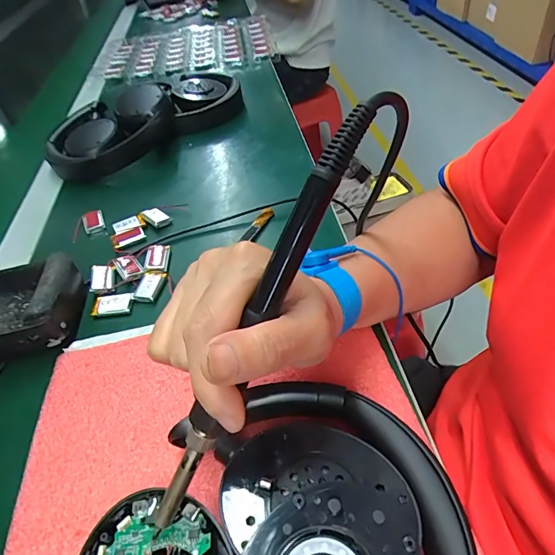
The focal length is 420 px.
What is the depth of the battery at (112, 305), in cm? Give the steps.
Edges: (93, 307), (132, 303)
True size parallel to the image plane ≈ 3.2 cm
Size in the image = √((132 − 93)² + (307 − 303)²) = 39 px
Distance = focal length × true size / size in the image = 420 × 3.2 / 39 = 34.5 cm
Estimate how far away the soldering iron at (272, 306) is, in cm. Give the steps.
Edges: (384, 92), (165, 528)
True size parallel to the image plane ≈ 20.6 cm
Size in the image = √((384 − 165)² + (528 − 92)²) = 488 px
Distance = focal length × true size / size in the image = 420 × 20.6 / 488 = 17.7 cm
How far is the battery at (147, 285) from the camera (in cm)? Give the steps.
Edges: (158, 271), (141, 302)
True size parallel to the image plane ≈ 3.0 cm
Size in the image = √((158 − 141)² + (302 − 271)²) = 35 px
Distance = focal length × true size / size in the image = 420 × 3.0 / 35 = 36.0 cm
